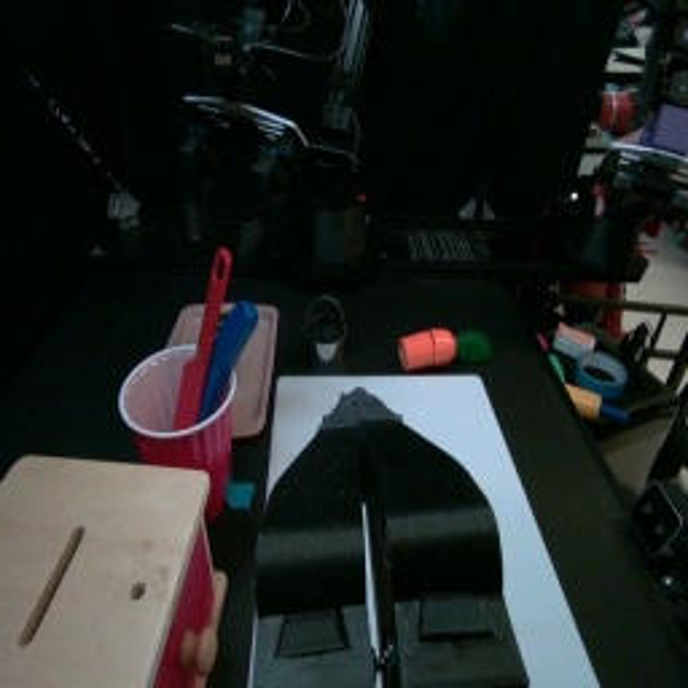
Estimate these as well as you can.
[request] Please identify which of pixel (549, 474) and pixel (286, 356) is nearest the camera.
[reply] pixel (549, 474)
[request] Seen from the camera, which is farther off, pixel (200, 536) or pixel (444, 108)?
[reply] pixel (444, 108)
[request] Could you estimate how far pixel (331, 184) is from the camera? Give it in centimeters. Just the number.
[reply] 64.3
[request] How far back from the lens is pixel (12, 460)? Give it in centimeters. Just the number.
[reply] 42.4
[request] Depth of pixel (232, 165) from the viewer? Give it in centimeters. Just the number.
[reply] 80.2
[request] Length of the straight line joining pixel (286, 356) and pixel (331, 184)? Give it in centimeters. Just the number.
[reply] 22.7
